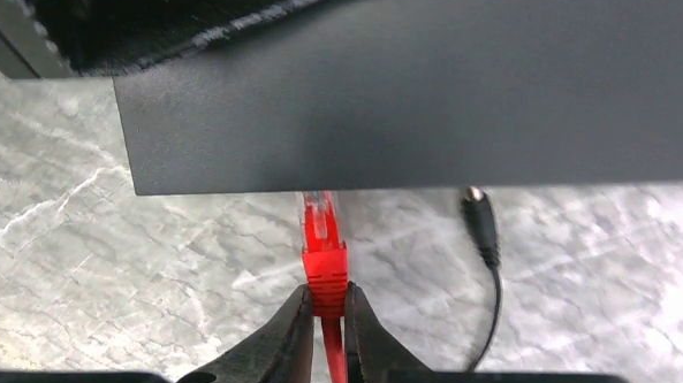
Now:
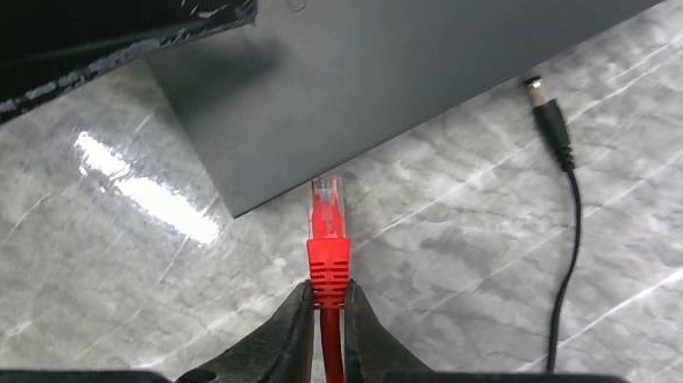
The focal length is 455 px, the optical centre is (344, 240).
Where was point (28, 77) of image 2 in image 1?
moved
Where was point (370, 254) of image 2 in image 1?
hidden
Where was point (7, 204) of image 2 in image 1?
out of view
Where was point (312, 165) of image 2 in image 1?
moved
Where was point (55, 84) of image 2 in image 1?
moved
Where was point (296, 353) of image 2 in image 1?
on the gripper
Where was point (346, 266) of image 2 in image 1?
moved
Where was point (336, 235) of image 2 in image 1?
moved
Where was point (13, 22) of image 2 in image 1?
moved
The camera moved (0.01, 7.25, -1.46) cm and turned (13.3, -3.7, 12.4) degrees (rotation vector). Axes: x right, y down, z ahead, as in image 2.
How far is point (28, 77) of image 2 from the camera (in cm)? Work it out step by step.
Match in image 1: it moved, so can't triangulate
Estimated depth: about 8.3 cm
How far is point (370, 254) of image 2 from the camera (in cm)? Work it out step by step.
Match in image 1: hidden, so can't triangulate
Estimated depth: about 16.7 cm
